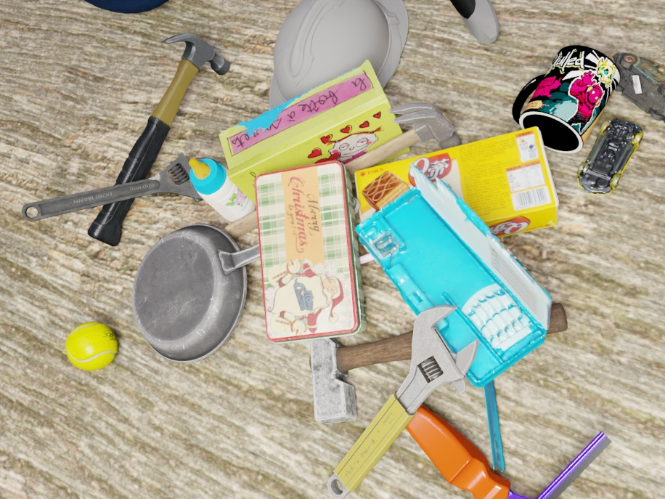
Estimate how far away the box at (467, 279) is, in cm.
68.6
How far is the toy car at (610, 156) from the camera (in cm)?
79.2
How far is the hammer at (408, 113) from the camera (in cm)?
86.6
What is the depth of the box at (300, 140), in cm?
86.8
